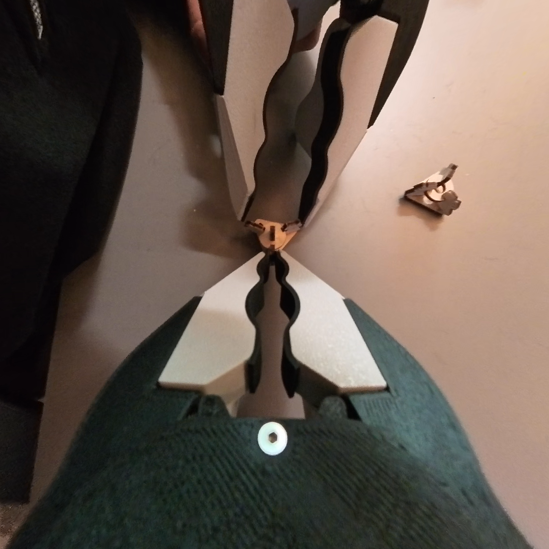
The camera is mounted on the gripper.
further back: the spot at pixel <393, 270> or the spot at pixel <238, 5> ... the spot at pixel <393, 270>
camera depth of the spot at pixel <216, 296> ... 9.5 cm
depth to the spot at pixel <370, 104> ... 12.0 cm
